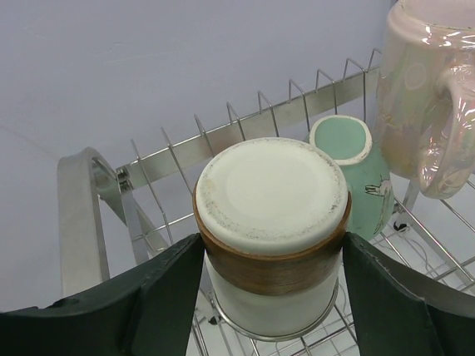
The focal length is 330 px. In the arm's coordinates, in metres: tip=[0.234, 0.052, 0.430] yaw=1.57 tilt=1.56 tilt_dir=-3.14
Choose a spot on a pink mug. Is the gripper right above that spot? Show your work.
Pink mug: pixel (433, 91)
Where the gripper would land: (272, 241)
Offset right in the image ~ 0.099 m
Offset up in the image ~ 0.097 m
Image right, in the arm's axes = (cos(yaw), sin(yaw)) = (cos(1.57), sin(1.57)) = (0.001, 1.000)
Image up, in the arm's axes = (-sin(yaw), cos(yaw)) = (-1.000, 0.001)
Move = offset right * image right + offset up * image up = 0.099 * (0.001, 1.000) + 0.097 * (-1.000, 0.001) = (-0.097, 0.099) m
New position = tip + move = (0.234, 0.052) + (-0.097, 0.099) = (0.137, 0.151) m
Length of the move = sqrt((-0.097)**2 + 0.099**2) = 0.139 m
Lined up (within 0.02 m)? 0.139 >= 0.02, so no
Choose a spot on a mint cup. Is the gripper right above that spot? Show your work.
Mint cup: pixel (358, 180)
Where the gripper would land: (272, 241)
Offset right in the image ~ 0.052 m
Offset up in the image ~ 0.061 m
Image right, in the arm's axes = (cos(yaw), sin(yaw)) = (cos(1.57), sin(1.57)) = (0.001, 1.000)
Image up, in the arm's axes = (-sin(yaw), cos(yaw)) = (-1.000, 0.001)
Move = offset right * image right + offset up * image up = 0.052 * (0.001, 1.000) + 0.061 * (-1.000, 0.001) = (-0.061, 0.052) m
New position = tip + move = (0.234, 0.052) + (-0.061, 0.052) = (0.173, 0.104) m
Length of the move = sqrt((-0.061)**2 + 0.052**2) = 0.080 m
Lined up (within 0.02 m)? 0.080 >= 0.02, so no
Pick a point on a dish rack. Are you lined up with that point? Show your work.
Dish rack: pixel (78, 216)
Where the gripper would land: (272, 241)
Offset right in the image ~ -0.110 m
Offset up in the image ~ 0.027 m
Image right, in the arm's axes = (cos(yaw), sin(yaw)) = (cos(1.57), sin(1.57)) = (0.001, 1.000)
Image up, in the arm's axes = (-sin(yaw), cos(yaw)) = (-1.000, 0.001)
Move = offset right * image right + offset up * image up = -0.110 * (0.001, 1.000) + 0.027 * (-1.000, 0.001) = (-0.027, -0.110) m
New position = tip + move = (0.234, 0.052) + (-0.027, -0.110) = (0.207, -0.058) m
Length of the move = sqrt((-0.027)**2 + (-0.110)**2) = 0.113 m
Lined up (within 0.02 m)? 0.113 >= 0.02, so no
